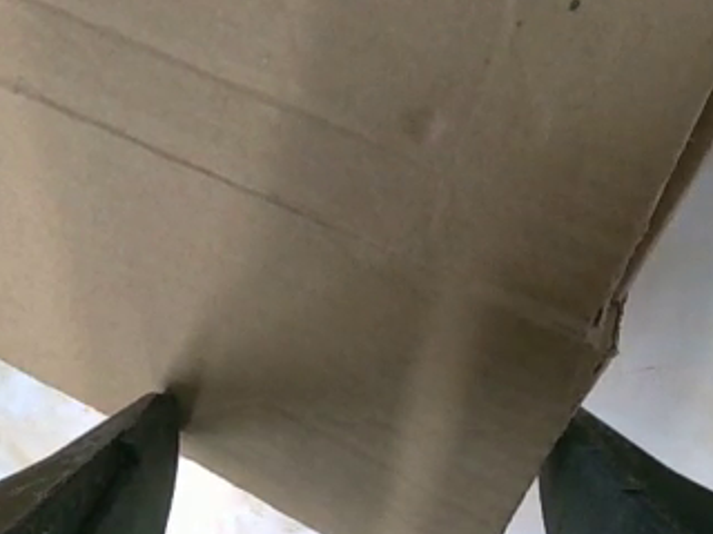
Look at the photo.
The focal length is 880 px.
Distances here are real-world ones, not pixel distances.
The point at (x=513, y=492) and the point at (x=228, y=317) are 49 mm apart.
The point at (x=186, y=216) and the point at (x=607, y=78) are 61 mm apart.
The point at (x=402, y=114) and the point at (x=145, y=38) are 37 mm apart.
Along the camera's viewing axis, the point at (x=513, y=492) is 124 mm out.
